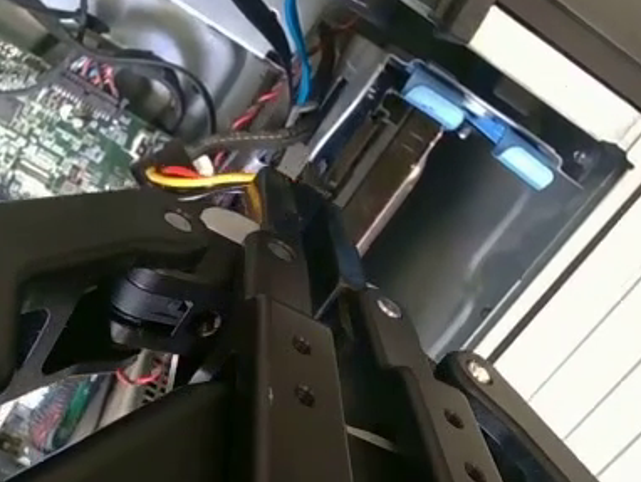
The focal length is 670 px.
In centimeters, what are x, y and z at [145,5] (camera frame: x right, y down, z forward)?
(-8.1, -10.8, 30.0)

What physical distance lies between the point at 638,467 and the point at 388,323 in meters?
0.403

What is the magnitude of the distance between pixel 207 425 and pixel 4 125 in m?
0.272

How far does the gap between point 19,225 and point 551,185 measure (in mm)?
165

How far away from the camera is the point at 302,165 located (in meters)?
0.197

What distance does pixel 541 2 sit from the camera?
158 millimetres

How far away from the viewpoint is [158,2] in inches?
11.84

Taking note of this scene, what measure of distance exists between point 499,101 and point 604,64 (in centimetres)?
2.7

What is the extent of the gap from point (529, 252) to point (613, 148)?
0.039 metres

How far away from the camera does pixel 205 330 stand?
0.110m

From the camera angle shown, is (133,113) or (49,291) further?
(133,113)

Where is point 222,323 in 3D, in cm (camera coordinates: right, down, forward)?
(-1.6, 1.4, 11.0)

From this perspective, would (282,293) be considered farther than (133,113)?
No

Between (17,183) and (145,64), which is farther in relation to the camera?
(17,183)

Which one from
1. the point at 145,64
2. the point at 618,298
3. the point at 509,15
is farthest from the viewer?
the point at 618,298

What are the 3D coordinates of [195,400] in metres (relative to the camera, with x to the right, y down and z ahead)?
(-0.016, 0.020, 0.083)

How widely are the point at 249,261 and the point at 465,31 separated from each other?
0.070 m

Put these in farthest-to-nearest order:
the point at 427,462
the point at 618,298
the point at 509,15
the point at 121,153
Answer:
the point at 618,298, the point at 121,153, the point at 509,15, the point at 427,462

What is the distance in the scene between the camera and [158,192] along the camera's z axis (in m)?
0.113

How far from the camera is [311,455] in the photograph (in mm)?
74

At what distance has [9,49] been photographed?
0.291 meters

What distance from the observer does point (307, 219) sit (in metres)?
0.147

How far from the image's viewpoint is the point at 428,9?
0.484 feet
